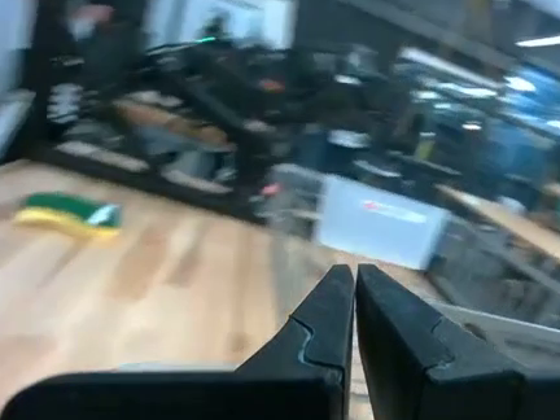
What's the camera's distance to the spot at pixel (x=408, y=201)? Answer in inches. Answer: 23.6 inches.
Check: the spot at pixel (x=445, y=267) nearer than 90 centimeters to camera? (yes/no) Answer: Yes
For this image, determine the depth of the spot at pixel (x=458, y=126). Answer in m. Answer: Roughly 4.065 meters from the viewpoint.
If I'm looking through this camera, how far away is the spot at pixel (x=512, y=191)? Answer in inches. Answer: About 162.0 inches.
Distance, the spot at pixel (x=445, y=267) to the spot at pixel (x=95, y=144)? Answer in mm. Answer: Roughly 639 millimeters in a straight line.
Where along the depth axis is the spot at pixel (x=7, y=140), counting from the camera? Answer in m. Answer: Maybe 0.685 meters.
